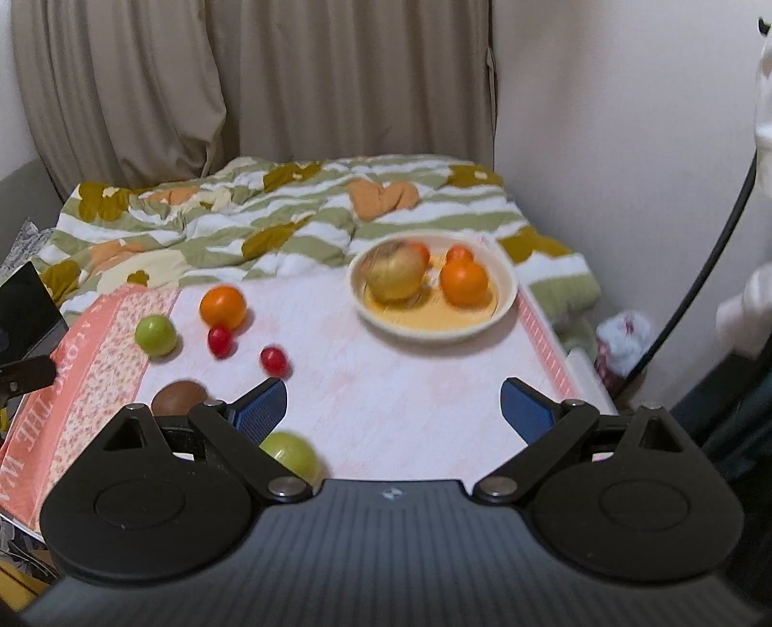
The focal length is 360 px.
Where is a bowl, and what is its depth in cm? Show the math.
Location: (489, 253)
Endpoints: (348, 286), (517, 286)
Size in the image = 517 - 348 = 169 px
Real size ≈ 19.6 cm
Distance = focal length × real size / size in the image = 360 × 19.6 / 169 = 41.8 cm
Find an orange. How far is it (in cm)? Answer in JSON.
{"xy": [223, 306], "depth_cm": 38.0}
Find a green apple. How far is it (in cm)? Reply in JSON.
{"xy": [154, 333], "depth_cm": 34.7}
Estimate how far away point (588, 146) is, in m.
0.806
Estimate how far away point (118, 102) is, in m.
1.007
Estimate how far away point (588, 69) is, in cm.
69.9
